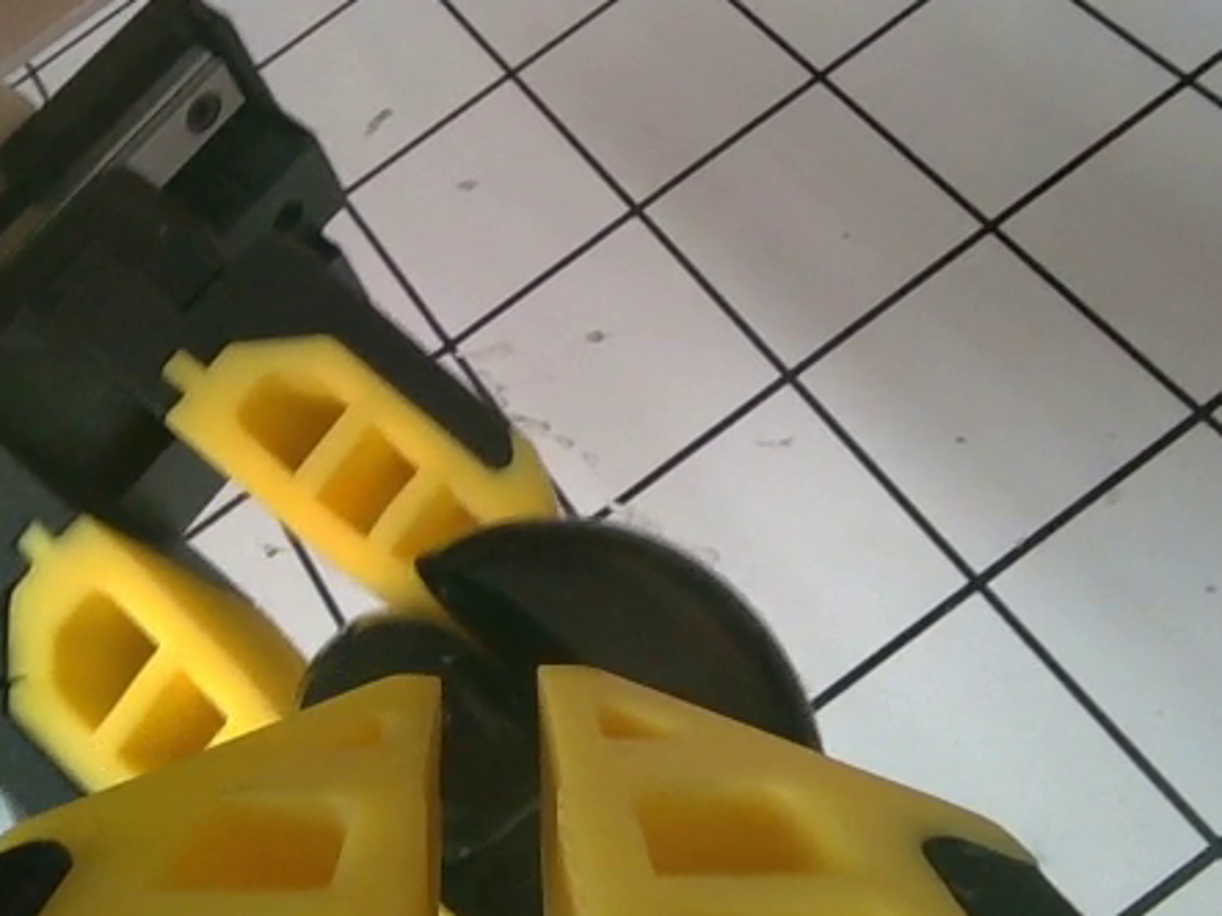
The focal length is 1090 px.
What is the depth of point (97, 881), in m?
0.06
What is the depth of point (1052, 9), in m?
0.46
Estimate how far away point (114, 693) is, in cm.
12.0
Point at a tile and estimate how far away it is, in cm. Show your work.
Pixel: (986, 393)
Opposite edges: (906, 299), (1083, 493)
Size in the image = √((1083 - 906)² + (493 - 299)²) = 263 px
Actual size ≈ 9.3 cm
Depth = focal length · actual size / size in the image = 1090 · 9.3 / 263 = 38.5 cm
